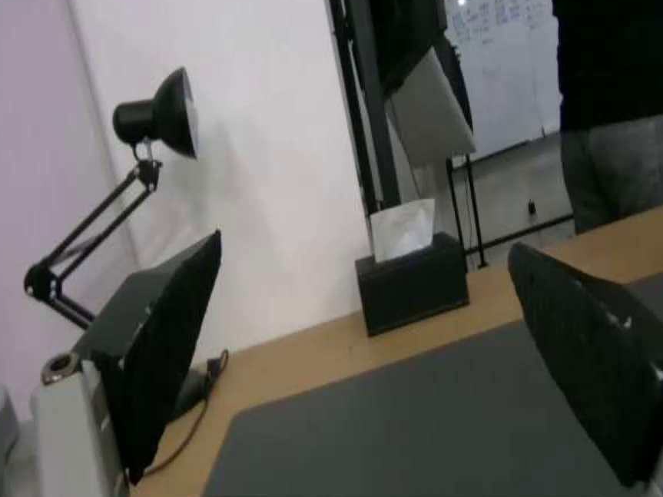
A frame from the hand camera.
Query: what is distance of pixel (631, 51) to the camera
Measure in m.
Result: The camera is 0.969 m from pixel (631, 51).
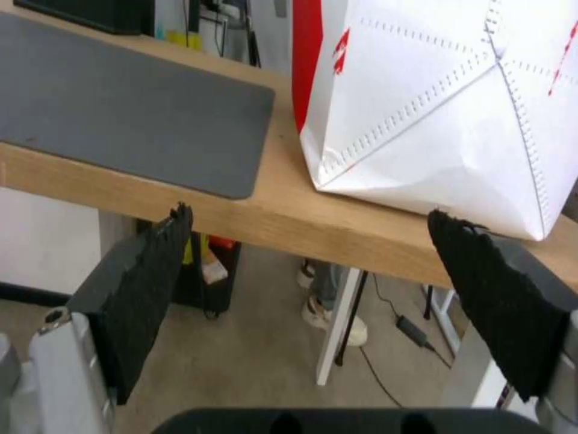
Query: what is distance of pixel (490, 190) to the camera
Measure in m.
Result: The camera is 0.215 m from pixel (490, 190).
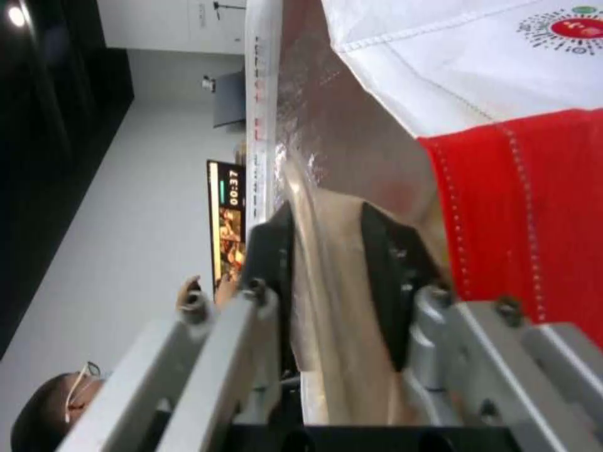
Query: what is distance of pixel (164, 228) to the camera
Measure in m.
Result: The camera is 3.566 m from pixel (164, 228).
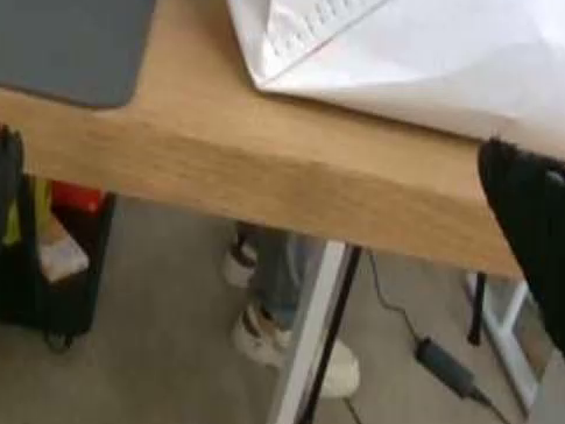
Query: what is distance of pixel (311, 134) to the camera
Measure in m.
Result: The camera is 0.209 m from pixel (311, 134).
